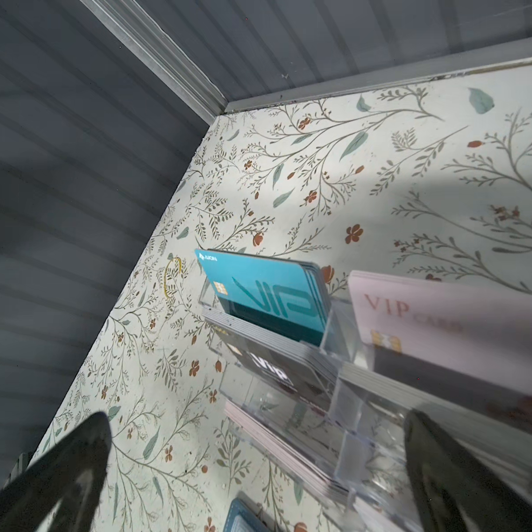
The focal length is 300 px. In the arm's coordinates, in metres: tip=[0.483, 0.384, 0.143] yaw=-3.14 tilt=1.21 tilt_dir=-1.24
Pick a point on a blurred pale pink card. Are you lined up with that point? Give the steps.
Blurred pale pink card: pixel (494, 331)
Spot straight below the gripper: (360, 448)
Error right in the picture: about 0.069 m
Error up in the picture: about 0.019 m
Picture right, in the arm's axes = (cos(yaw), sin(yaw)) = (cos(-3.14), sin(-3.14)) = (-1.000, -0.002)
Picture up, in the arm's axes = (-sin(yaw), cos(yaw)) = (0.002, -1.000)
Move = error right * picture right + error up * picture up = 0.069 * (-1.000, -0.002) + 0.019 * (0.002, -1.000) = (-0.069, -0.019) m
New position = tip + move = (0.483, 0.384) + (-0.069, -0.019) = (0.414, 0.365) m
Length of the move = sqrt((-0.069)^2 + (-0.019)^2) = 0.072 m
Lined up (within 0.02 m)? 0.072 >= 0.02, so no
